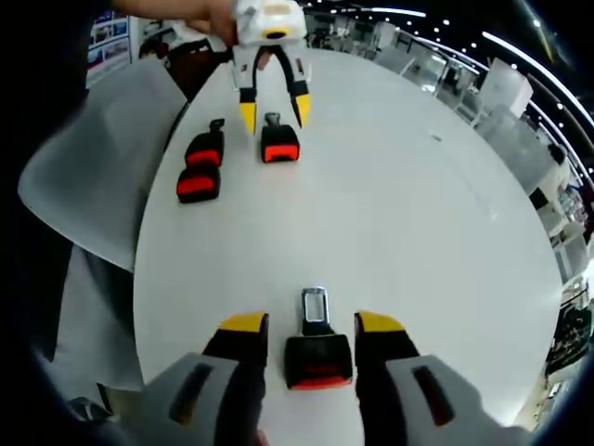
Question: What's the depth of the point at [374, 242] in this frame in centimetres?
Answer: ~20.6 centimeters

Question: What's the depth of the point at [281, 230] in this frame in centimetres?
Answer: ~20.1 centimeters

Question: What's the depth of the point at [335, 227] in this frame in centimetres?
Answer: ~21.0 centimeters

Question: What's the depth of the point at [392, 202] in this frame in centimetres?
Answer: ~24.1 centimeters

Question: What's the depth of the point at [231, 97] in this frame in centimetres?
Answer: ~38.0 centimeters

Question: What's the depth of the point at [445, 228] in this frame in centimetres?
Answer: ~23.2 centimeters

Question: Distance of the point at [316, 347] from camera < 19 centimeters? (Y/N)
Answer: Y

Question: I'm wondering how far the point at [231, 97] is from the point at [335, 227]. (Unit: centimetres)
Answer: ~41.9 centimeters

